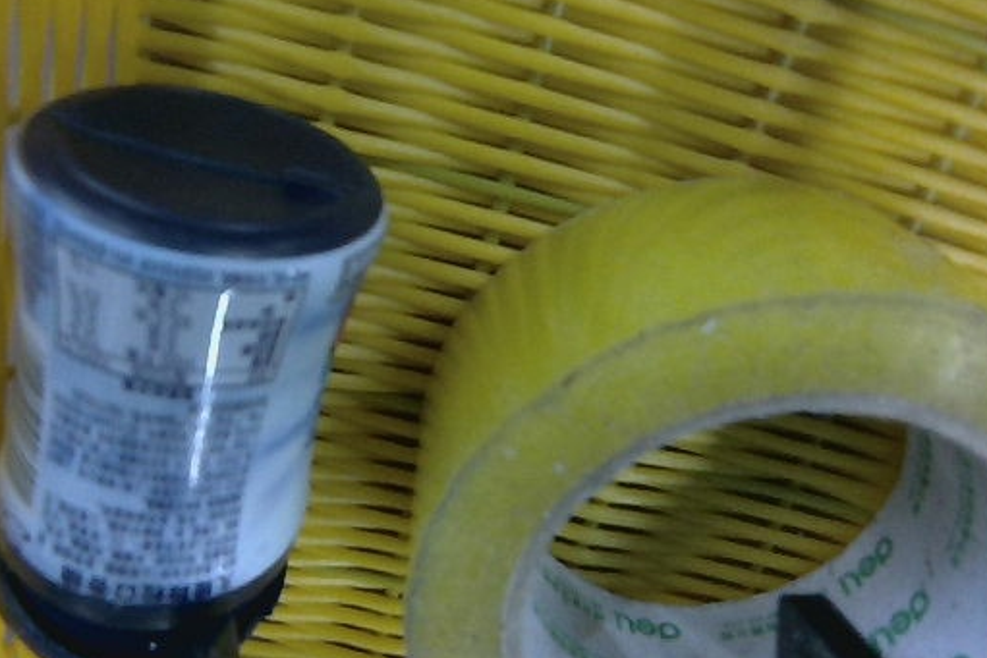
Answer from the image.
tool tip to the yellow basket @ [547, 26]: 4 inches
tool tip to the tape @ [692, 305]: 3 inches
